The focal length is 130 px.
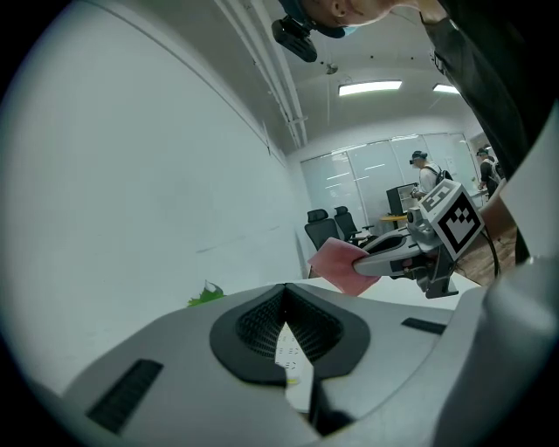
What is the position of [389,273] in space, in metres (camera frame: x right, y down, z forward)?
(0.148, 0.071, 0.144)

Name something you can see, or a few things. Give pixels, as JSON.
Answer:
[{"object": "white power strip", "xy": [292, 361]}]

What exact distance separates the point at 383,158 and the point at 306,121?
182.6 cm

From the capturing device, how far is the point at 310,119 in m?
2.438

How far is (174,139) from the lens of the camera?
38.3 centimetres

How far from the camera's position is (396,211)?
176.5 centimetres

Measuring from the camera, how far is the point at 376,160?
2.218 meters

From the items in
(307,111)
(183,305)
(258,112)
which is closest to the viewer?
(183,305)

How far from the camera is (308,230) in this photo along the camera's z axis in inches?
68.54

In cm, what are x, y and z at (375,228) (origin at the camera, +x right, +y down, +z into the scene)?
(193.7, 12.4, 237.0)

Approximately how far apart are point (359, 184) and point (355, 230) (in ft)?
3.075

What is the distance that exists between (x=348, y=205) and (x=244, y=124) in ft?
7.678

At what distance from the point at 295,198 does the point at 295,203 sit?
0.633ft

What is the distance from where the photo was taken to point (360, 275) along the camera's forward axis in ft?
0.596

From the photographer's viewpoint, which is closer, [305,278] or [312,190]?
[305,278]

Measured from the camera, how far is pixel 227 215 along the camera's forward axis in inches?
24.96

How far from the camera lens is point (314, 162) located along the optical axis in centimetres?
260.3

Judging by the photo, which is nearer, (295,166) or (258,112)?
(258,112)
